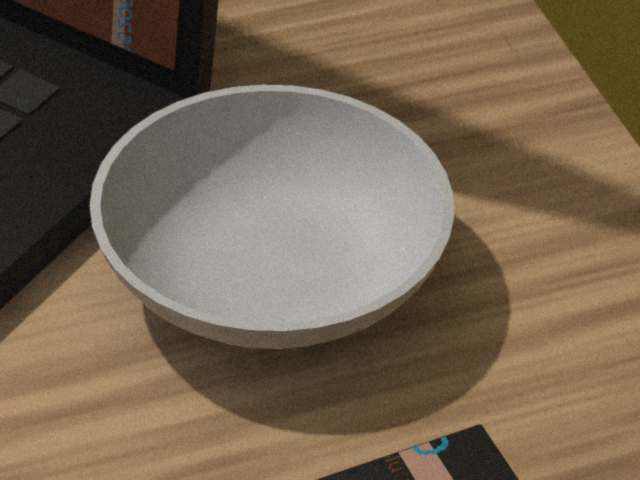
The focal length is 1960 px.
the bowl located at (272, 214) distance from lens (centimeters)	60
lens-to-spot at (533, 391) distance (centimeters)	55
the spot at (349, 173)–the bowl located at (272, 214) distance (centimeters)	3
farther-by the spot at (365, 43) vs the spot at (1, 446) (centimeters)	13
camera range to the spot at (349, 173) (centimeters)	60
